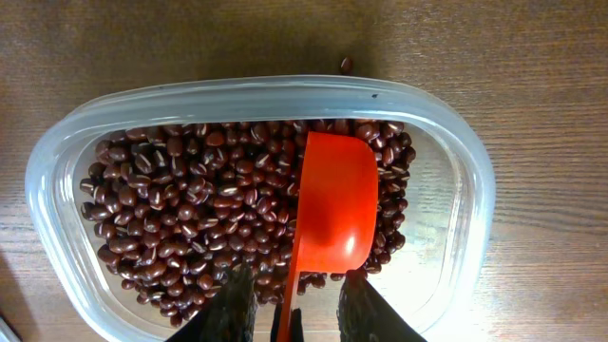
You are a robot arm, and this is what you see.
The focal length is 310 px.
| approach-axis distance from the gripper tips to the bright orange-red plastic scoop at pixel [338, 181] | 1 in |
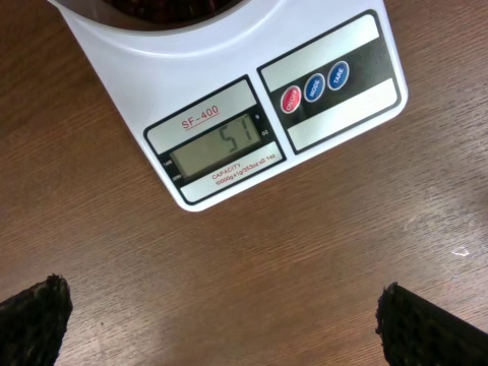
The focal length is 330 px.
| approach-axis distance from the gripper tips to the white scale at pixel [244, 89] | 5 in |
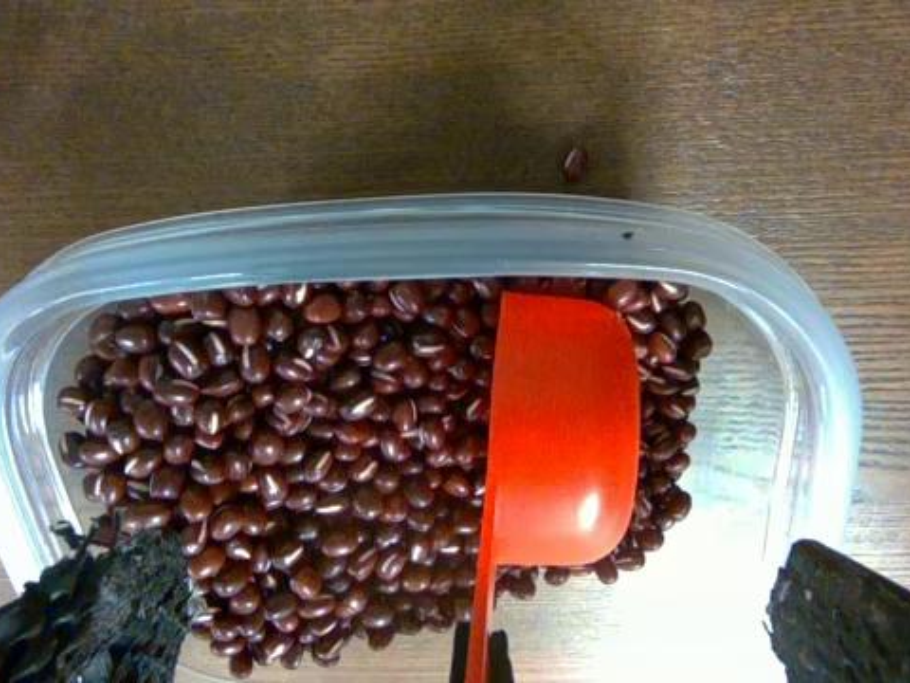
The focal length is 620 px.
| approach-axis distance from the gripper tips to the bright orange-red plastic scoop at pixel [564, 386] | 1 in |
